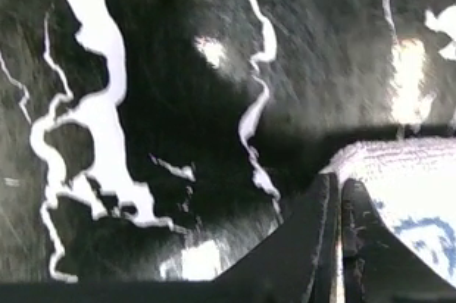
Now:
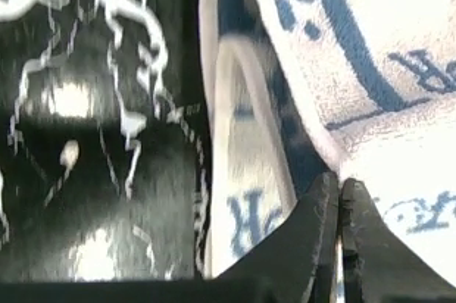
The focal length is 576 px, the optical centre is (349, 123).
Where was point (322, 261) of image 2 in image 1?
on the gripper
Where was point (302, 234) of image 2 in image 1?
on the gripper
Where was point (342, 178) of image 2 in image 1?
moved
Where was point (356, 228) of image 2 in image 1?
on the gripper
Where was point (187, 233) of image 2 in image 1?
out of view
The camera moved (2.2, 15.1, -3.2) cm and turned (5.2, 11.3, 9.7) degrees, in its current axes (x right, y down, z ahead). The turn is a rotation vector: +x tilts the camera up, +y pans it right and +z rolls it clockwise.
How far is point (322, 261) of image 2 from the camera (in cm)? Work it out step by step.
In image 1: it moves with the camera, so can't triangulate
Depth ≈ 9.1 cm
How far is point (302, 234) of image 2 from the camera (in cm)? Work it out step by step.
In image 1: it moves with the camera, so can't triangulate
Depth ≈ 10.2 cm
